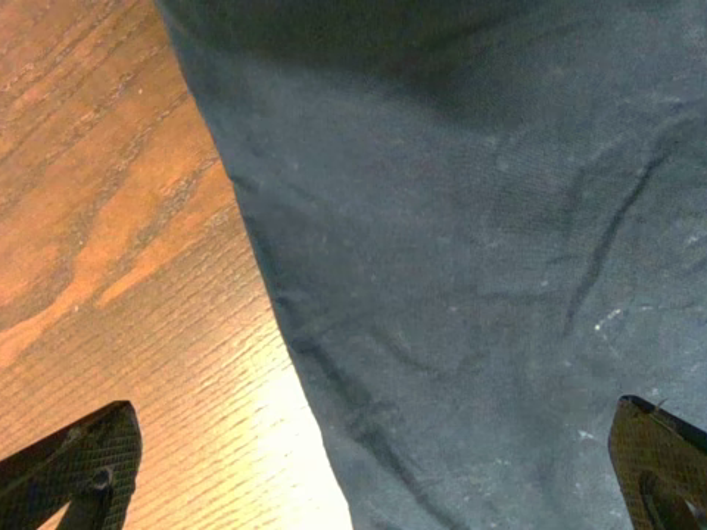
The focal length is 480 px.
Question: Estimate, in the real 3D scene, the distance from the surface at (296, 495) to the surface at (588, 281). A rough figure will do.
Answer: 17 centimeters

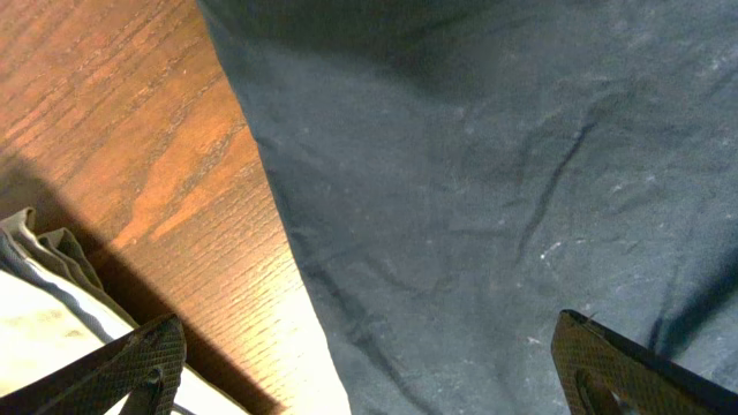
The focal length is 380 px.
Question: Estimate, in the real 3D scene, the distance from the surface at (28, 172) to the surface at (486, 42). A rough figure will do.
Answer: 24 centimeters

